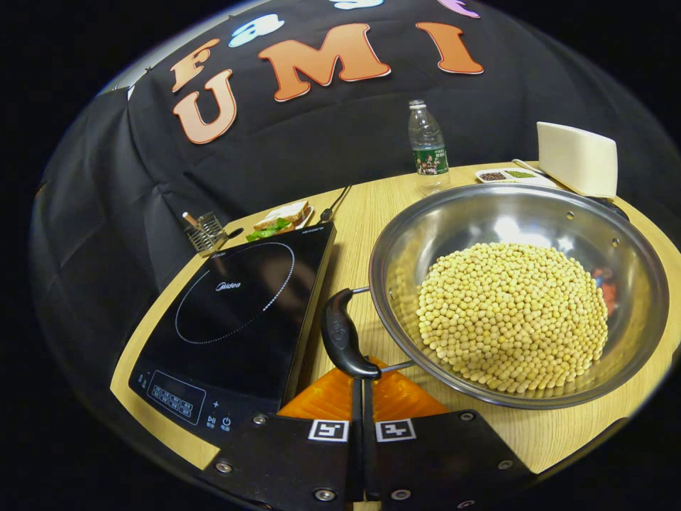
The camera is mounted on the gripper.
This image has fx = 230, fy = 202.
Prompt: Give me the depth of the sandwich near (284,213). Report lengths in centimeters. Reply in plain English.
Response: About 45.9 centimeters from the camera.

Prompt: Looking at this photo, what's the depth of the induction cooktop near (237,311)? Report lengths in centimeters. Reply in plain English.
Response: I'd estimate 21.7 centimeters.

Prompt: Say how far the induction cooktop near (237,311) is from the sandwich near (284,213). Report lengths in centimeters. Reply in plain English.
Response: The distance is about 29.4 centimeters.

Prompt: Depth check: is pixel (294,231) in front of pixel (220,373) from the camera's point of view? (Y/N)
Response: N

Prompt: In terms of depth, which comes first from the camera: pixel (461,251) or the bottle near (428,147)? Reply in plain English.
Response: That would be pixel (461,251).

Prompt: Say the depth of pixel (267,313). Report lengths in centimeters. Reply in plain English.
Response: It's about 20.3 centimeters away.

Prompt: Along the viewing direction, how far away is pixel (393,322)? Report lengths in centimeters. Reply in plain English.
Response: It's roughly 12.8 centimeters from the lens.

